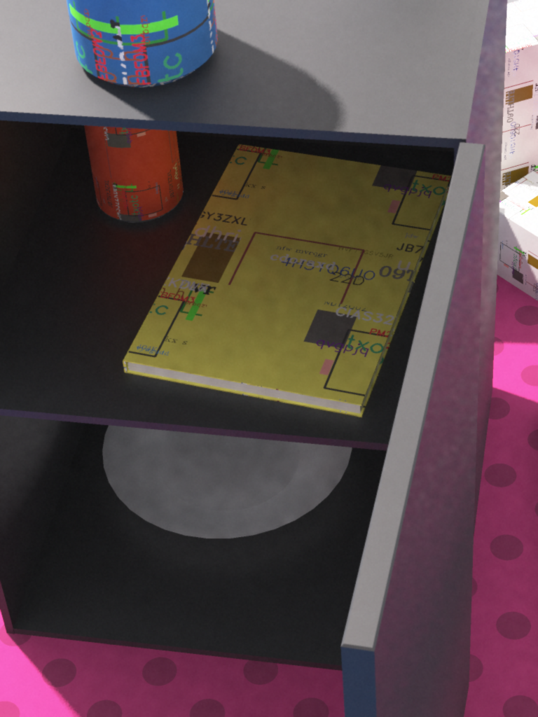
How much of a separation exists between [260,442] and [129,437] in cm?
11.1

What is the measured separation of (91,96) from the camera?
1.00 metres

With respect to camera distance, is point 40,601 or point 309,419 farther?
point 40,601

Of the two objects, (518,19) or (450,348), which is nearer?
(450,348)

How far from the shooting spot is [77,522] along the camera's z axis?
1.44 metres

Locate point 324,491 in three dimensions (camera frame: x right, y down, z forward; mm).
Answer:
(45, 108, 1413)

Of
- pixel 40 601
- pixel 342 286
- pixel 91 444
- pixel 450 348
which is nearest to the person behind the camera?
pixel 450 348

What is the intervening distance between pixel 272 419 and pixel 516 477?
14.16 inches

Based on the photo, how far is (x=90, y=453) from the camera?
1490mm

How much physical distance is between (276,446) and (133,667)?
0.791ft

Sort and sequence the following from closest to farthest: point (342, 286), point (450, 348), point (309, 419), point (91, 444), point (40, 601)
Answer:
point (450, 348)
point (309, 419)
point (342, 286)
point (40, 601)
point (91, 444)

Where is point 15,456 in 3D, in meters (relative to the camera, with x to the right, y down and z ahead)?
(-0.193, 0.075, 1.330)

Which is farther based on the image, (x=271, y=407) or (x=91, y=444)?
(x=91, y=444)

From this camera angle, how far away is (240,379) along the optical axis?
46.07 inches

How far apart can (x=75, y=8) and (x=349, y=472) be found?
582 mm

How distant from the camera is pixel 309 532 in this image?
1.41 meters

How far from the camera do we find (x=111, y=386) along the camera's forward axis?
118.9 centimetres

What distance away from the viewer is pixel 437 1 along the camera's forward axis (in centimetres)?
105.2

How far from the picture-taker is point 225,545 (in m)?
1.41

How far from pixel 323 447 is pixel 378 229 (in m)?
0.26

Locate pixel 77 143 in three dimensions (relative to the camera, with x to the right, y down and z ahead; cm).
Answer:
(-15.2, -17.0, 138.8)

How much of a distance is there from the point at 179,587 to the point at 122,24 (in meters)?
0.55

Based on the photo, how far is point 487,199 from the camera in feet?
3.94
